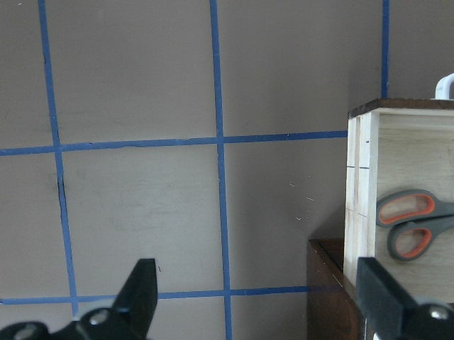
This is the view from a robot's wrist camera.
Estimate the gripper-frame move that brings the fingertips to the white handle seen at (443, 88).
Right by 25.8 cm, up by 13.4 cm, forward by 26.6 cm
How much approach distance remains between the fingertips and the scissors?
Roughly 21.2 cm
You're trying to reach the scissors. Move left or right?
Right
